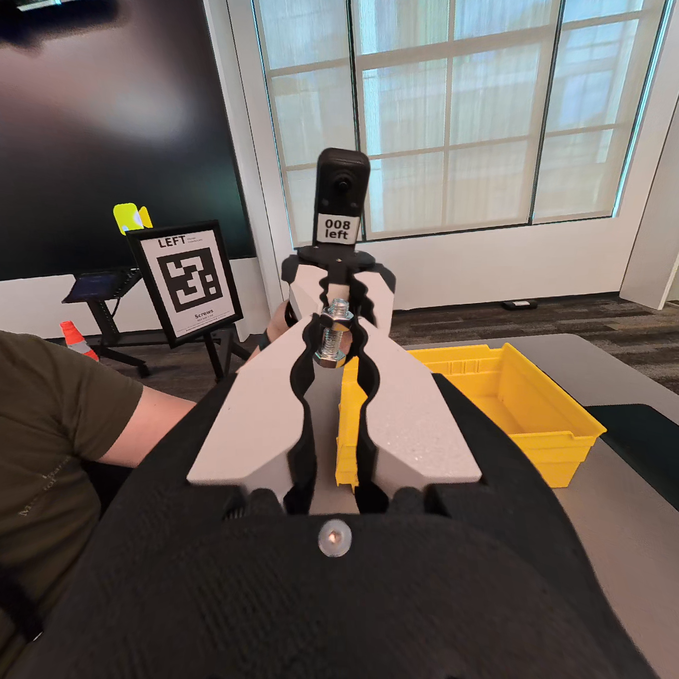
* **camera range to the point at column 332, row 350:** 0.5 ft
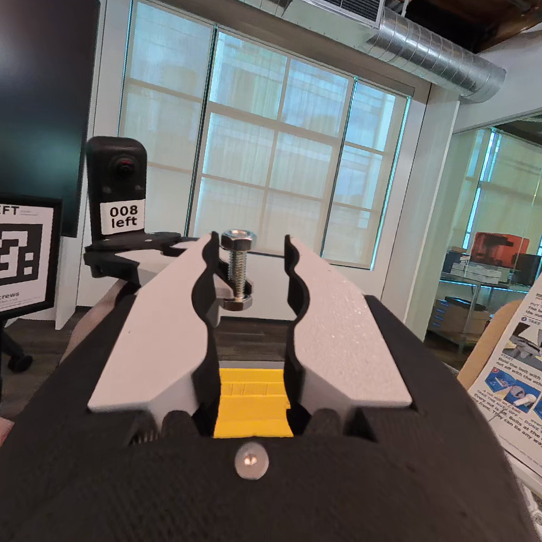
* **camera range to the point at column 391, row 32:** 7.5 ft
